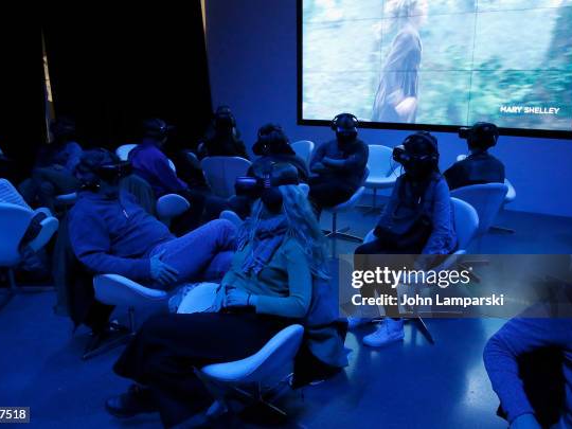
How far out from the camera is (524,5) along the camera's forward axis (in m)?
5.21

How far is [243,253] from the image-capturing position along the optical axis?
82.3 inches

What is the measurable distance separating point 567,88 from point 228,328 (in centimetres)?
485

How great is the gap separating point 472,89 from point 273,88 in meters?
2.69

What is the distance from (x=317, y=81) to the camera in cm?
666

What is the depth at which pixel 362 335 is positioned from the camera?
304cm

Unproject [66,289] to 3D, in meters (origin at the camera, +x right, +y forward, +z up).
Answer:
(-1.13, 2.54, -0.39)

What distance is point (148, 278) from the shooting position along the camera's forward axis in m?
2.45

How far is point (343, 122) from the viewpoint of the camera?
444 cm

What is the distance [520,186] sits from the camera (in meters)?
5.63

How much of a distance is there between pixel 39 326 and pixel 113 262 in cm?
114

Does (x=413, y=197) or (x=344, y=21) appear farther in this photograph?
(x=344, y=21)

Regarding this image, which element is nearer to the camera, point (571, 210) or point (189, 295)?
point (189, 295)

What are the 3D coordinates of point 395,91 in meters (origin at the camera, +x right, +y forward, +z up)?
(1.35, 6.13, 1.52)

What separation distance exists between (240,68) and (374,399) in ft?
19.0

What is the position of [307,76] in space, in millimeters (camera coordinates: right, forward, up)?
(293, 6718, 1865)

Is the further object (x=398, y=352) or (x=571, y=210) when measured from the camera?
(x=571, y=210)

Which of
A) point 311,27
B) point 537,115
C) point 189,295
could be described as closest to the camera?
point 189,295

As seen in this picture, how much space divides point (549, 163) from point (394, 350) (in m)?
3.62

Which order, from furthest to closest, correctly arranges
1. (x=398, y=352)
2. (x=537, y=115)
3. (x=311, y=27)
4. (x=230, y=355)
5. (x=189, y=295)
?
(x=311, y=27) → (x=537, y=115) → (x=398, y=352) → (x=189, y=295) → (x=230, y=355)

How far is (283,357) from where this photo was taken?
5.79 ft

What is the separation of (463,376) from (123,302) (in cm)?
178

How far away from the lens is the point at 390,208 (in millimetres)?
3062
